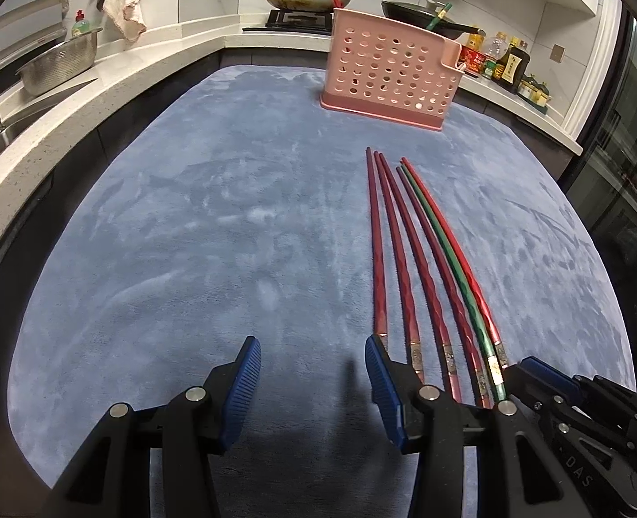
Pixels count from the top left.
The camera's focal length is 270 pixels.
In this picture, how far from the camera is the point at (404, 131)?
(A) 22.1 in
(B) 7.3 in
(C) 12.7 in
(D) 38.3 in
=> C
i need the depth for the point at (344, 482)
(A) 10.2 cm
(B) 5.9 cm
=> A
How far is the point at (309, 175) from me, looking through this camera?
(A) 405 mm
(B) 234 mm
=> B
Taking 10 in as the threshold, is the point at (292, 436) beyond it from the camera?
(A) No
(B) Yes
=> A
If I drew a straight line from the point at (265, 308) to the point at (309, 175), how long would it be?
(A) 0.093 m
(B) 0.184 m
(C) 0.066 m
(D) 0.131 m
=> D
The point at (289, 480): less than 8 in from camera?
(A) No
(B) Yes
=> B
